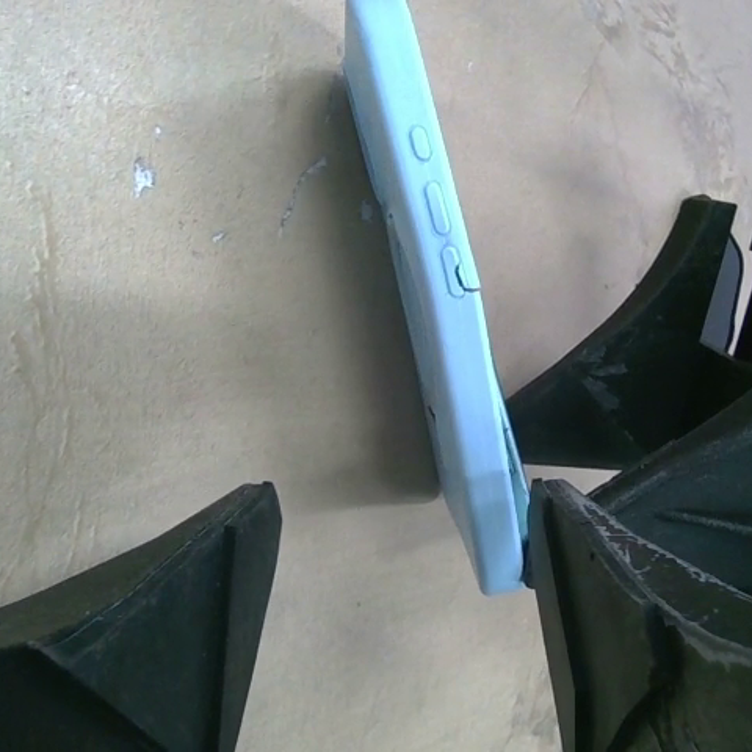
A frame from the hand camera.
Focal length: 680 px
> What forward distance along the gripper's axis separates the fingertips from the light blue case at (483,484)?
Close to 9mm.
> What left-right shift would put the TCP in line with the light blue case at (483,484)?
Just about 18mm to the right.
